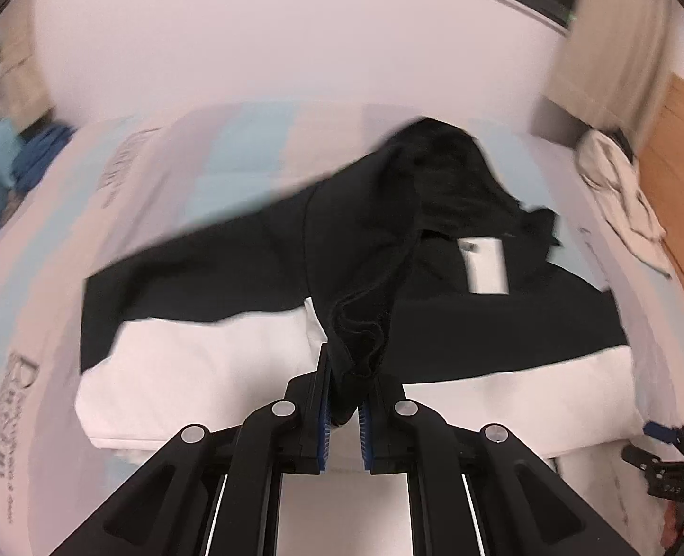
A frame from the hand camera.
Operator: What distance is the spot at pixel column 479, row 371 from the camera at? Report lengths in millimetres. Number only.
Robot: 284
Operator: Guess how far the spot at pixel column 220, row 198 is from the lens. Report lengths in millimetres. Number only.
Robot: 445
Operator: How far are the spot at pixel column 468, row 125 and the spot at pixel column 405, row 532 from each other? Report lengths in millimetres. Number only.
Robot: 840
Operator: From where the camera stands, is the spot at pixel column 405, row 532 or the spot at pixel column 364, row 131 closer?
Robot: spot at pixel column 405, row 532
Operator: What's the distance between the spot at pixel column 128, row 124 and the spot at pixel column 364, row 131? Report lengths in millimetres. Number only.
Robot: 666
